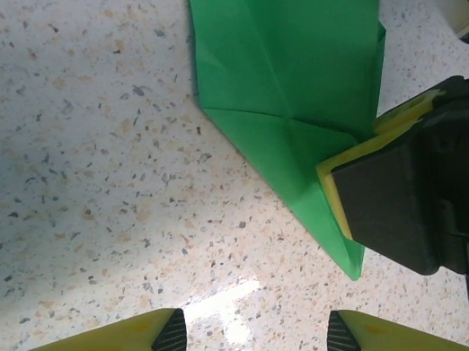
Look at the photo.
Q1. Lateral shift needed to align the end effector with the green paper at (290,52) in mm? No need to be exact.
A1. right: 15 millimetres

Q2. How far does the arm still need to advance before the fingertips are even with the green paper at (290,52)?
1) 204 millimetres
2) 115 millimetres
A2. 2)

